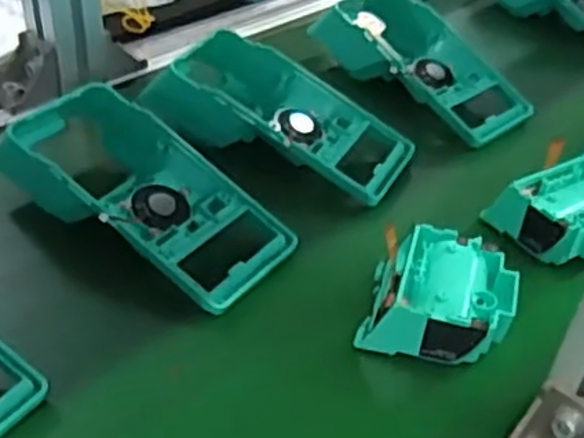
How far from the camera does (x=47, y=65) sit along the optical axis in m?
0.60

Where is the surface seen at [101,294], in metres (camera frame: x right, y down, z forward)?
(-0.108, 0.043, 0.459)

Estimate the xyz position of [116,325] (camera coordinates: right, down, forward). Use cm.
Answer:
(-9.6, 5.9, 44.0)

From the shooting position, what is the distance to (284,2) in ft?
2.63

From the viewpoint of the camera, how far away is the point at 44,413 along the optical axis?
1.296ft

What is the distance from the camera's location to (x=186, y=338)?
44.2 cm

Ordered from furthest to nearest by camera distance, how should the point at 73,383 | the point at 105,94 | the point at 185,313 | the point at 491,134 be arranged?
the point at 491,134 → the point at 105,94 → the point at 185,313 → the point at 73,383

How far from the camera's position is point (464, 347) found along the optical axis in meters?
0.41

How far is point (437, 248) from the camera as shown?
1.489 feet

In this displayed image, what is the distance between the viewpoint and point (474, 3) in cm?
82.6

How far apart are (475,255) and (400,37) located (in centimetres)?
32.6

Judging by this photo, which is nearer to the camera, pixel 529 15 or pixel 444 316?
pixel 444 316

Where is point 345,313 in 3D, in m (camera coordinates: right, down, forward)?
(0.031, 0.055, 0.463)

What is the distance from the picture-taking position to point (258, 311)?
46.3 centimetres

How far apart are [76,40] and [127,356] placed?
0.907 ft

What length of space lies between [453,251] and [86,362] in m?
0.21

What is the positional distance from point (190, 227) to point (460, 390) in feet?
0.61

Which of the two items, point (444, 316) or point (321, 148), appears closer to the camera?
point (444, 316)

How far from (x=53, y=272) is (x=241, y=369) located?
13.0 cm

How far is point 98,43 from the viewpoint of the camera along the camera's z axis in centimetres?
61.8

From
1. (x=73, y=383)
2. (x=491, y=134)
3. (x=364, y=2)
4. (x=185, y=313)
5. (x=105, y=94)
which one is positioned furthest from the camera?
(x=364, y=2)

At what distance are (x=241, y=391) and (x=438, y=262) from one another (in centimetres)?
13.1
